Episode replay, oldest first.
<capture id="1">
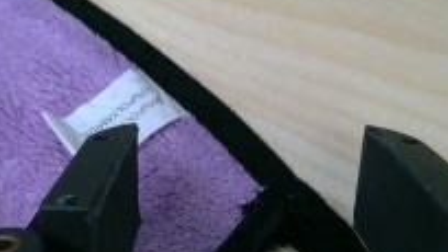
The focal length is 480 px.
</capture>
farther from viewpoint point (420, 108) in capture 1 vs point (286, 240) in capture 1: point (420, 108) in capture 1
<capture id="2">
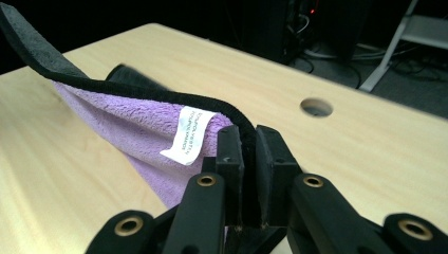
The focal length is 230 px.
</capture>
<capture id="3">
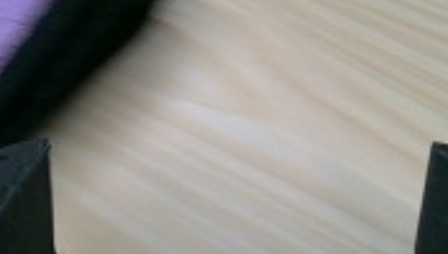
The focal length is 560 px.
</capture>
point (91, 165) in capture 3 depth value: 5.7 inches
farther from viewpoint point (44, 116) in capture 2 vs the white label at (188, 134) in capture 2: point (44, 116) in capture 2
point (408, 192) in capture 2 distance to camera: 9.8 inches
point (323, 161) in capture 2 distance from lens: 11.2 inches
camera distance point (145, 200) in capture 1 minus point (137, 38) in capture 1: -1.3 inches
